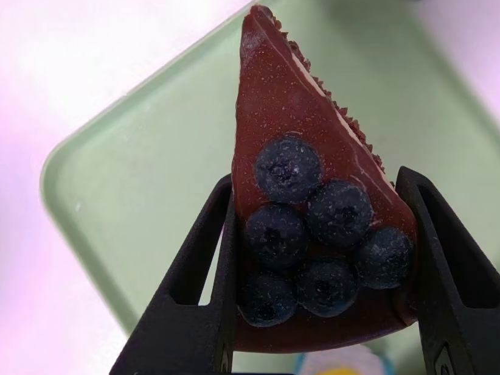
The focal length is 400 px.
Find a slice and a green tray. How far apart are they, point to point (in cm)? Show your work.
Slice: pixel (308, 168), depth ≈ 10.6 cm
Green tray: pixel (132, 174), depth ≈ 26.9 cm
Offset in the image plane ≈ 11.1 cm
Depth offset = 26.9 - 10.6 = 16.3 cm
Total distance = sqrt(offset in the image plane^2 + depth offset^2) = sqrt(11.1^2 + 16.3^2) = 19.7 cm
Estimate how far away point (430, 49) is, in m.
0.257
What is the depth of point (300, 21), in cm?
26.6
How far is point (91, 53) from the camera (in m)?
0.279
